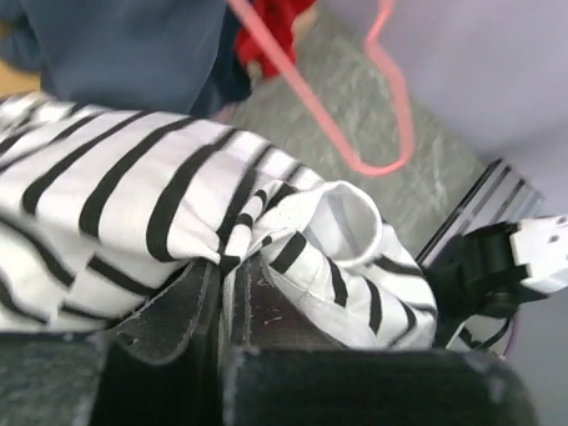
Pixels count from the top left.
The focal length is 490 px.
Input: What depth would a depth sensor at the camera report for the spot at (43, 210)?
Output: roughly 15 cm
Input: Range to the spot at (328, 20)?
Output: roughly 77 cm
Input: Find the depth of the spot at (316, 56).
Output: roughly 72 cm
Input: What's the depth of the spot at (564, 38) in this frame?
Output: roughly 64 cm
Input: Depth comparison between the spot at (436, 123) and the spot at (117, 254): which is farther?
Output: the spot at (436, 123)
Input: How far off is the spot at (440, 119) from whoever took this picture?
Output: roughly 78 cm
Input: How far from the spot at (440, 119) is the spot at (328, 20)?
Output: roughly 24 cm
